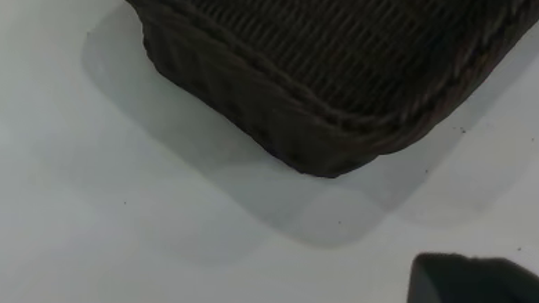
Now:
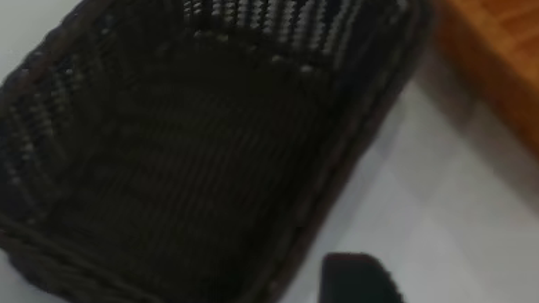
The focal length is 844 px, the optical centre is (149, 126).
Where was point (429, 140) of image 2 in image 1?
out of view
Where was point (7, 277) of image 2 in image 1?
[139, 63]
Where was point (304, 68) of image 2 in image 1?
out of view
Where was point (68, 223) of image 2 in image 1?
[212, 18]
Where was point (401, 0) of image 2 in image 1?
out of view
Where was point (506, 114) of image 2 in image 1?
out of view
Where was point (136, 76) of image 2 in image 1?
out of view
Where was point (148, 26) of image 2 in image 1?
out of view
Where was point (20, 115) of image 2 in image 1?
out of view
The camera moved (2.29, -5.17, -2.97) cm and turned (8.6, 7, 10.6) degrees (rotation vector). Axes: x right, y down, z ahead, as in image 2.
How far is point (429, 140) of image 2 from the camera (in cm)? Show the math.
Match in image 1: out of view, so can't triangulate
Depth: about 62.1 cm
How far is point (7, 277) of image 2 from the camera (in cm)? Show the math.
Match in image 1: (139, 63)
Lens distortion: small
Without the rotation = (139, 63) rotated by (-8.6, -7, -10.6) degrees = (36, 202)
Parallax in y = 202 - 277 = -75 px
Pixels from centre = 202 - 126 = 76 px
Depth = (focal length * move down - pixels from centre * move ahead) / parallax = (844 * (-5.17) - 76 * (-2.97)) / (-75) = (-4363.48 - (-225.72)) / (-75) = -4137.76 / (-75) = 55.2 cm
